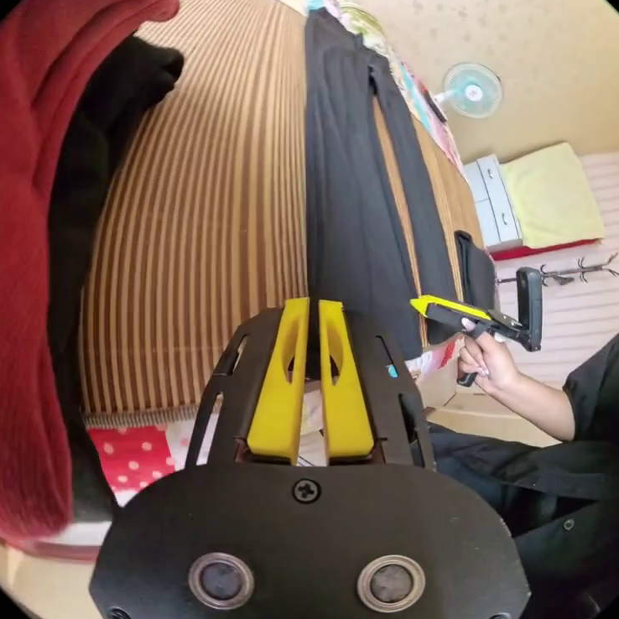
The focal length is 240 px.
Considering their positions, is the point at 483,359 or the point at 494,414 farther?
the point at 494,414

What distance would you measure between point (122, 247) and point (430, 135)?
41.96 inches

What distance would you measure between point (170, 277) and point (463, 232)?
82.0 cm

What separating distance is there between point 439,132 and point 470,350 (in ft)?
3.794

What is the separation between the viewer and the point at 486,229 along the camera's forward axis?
1619mm

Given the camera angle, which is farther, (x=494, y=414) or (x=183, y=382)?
(x=494, y=414)

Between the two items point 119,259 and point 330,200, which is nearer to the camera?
point 119,259

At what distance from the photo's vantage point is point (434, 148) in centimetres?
69.0

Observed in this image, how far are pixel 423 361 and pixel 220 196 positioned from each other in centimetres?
41.5

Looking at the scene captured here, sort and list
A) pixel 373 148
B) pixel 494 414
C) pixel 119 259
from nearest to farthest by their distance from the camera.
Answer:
pixel 119 259 → pixel 373 148 → pixel 494 414

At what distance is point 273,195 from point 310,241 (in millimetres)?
70

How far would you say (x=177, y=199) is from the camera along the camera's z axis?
18.0cm

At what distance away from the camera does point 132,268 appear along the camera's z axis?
15.5cm

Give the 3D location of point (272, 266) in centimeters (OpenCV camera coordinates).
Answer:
(-3.8, -4.4, 23.7)

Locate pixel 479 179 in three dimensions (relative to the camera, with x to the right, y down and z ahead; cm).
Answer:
(153.3, -118.6, 159.9)

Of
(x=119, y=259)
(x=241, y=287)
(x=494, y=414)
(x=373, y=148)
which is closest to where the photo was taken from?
(x=119, y=259)

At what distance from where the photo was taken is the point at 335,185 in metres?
0.297

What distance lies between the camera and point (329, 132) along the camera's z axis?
0.301 m

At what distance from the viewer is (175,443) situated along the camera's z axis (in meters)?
0.166

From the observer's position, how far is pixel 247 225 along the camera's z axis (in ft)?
0.731

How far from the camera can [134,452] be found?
14.5cm

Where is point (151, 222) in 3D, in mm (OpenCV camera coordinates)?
(-133, -72, 165)

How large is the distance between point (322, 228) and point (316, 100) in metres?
0.241
